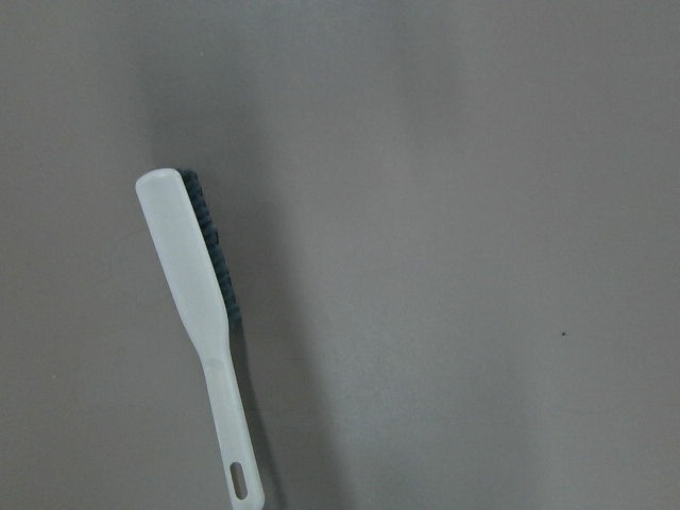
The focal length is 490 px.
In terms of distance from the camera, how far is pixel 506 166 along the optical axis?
42.1 cm

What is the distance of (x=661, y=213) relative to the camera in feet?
1.371

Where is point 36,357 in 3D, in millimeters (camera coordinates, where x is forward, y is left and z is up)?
(462, 287, -98)

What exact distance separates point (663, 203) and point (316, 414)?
35.6 cm

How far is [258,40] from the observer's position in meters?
0.419

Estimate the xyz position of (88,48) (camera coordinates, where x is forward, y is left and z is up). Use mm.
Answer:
(427, 220, 179)

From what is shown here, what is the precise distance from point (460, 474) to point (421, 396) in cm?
8.2

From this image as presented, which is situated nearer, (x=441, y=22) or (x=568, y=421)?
(x=441, y=22)

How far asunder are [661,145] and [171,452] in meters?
0.515

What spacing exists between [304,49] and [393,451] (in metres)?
0.367

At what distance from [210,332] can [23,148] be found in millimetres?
245

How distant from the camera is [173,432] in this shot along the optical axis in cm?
46.3

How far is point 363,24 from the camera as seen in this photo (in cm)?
41.4

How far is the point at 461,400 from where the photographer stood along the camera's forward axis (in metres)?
0.445

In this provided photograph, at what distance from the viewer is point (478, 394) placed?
444 mm

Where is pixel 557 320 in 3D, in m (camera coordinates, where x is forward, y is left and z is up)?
(0.433, -0.190, -0.059)

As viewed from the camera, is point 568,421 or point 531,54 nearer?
point 531,54

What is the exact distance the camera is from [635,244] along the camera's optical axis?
42.2 cm

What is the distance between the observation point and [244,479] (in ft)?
1.217

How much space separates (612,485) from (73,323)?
51.7 cm
